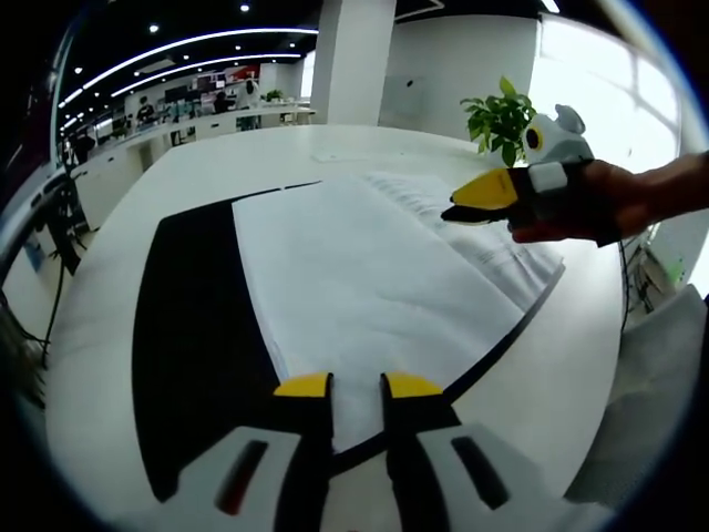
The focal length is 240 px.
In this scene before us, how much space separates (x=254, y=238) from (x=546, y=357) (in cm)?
29.4

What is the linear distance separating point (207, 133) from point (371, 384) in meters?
2.343

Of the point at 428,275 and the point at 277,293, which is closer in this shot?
the point at 277,293

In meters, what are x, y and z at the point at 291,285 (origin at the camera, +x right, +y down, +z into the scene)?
(-0.050, 0.015, 0.173)

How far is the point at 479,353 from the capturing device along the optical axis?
138mm

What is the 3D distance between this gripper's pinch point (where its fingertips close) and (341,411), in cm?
2.4

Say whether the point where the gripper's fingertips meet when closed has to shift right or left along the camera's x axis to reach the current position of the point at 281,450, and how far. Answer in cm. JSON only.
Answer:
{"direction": "left", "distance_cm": 2.6}

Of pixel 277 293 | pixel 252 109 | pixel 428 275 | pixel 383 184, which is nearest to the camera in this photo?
pixel 277 293

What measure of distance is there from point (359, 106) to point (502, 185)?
297.8 cm

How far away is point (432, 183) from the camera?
0.383m

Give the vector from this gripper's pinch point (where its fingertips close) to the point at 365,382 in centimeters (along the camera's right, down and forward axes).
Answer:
(0.1, 0.8, 0.6)

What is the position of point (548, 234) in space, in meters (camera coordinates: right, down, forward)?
(0.178, -0.030, 0.162)

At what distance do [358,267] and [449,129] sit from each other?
2.982 metres

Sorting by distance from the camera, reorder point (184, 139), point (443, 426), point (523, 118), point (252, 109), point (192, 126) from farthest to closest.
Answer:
point (184, 139)
point (252, 109)
point (192, 126)
point (523, 118)
point (443, 426)

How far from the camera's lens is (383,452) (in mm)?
93

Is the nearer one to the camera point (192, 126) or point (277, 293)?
point (277, 293)

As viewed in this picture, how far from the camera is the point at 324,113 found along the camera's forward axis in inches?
92.25

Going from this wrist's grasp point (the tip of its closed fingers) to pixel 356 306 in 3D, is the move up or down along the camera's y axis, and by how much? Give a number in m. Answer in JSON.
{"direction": "up", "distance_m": 0.030}

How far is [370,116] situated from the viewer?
2585 mm

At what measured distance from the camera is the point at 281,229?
0.228 metres

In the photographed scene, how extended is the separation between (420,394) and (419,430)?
2.5cm

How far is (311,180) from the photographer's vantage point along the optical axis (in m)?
0.343

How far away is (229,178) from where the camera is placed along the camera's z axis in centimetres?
33.7

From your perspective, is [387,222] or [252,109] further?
[252,109]

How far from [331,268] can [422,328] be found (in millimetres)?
86

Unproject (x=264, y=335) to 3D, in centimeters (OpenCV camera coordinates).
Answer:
(-6.0, 4.5, 13.8)

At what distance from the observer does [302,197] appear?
0.935ft
